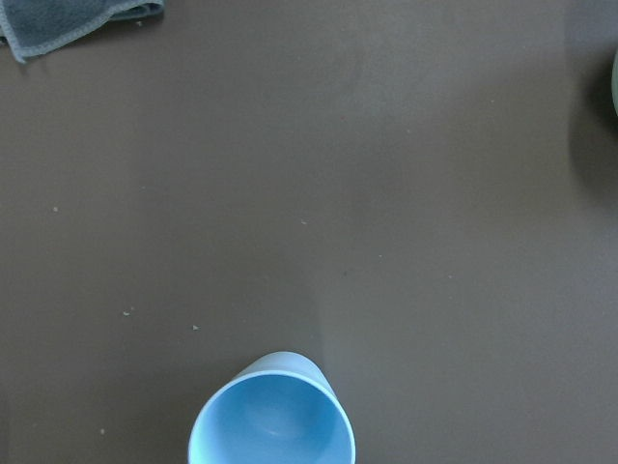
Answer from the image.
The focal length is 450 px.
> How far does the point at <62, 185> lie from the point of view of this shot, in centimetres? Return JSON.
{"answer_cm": 29.7}
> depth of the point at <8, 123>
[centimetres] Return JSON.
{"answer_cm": 29.9}
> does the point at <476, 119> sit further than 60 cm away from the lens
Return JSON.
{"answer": false}
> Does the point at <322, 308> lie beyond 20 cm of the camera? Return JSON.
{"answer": true}
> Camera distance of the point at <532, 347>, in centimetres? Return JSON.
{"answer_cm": 28.8}
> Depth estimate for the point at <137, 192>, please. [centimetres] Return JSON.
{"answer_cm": 29.6}
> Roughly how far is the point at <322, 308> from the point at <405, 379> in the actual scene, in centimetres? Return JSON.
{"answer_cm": 7.0}
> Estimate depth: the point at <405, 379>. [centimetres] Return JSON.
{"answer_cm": 28.8}
